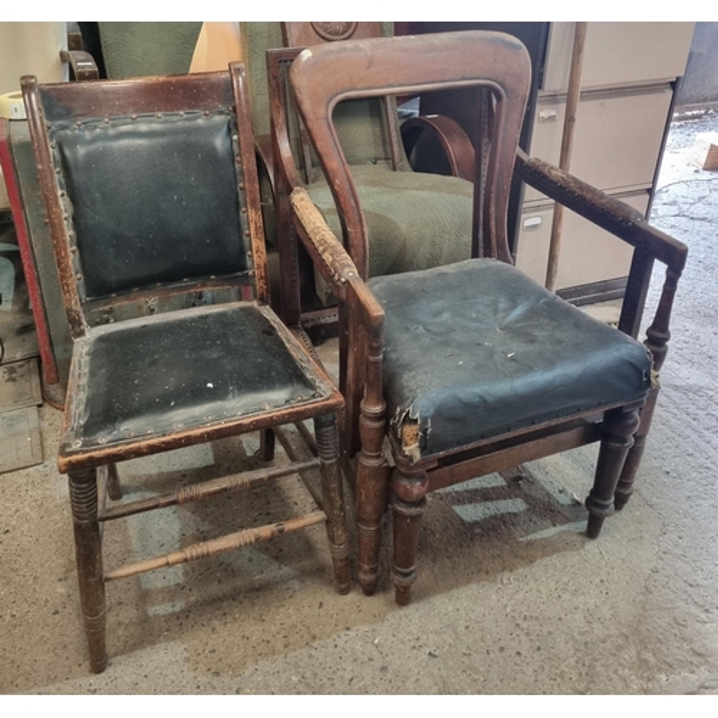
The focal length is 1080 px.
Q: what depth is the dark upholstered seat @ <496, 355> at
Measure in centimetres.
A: 186.2
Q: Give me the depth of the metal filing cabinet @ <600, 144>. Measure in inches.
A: 110.1
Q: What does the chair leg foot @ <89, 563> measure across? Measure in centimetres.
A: 3.8
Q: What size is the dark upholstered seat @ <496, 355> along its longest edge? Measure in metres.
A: 0.455
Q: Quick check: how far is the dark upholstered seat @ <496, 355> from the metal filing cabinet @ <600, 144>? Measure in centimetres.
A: 115.1
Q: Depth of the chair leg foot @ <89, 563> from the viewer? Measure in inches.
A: 69.9
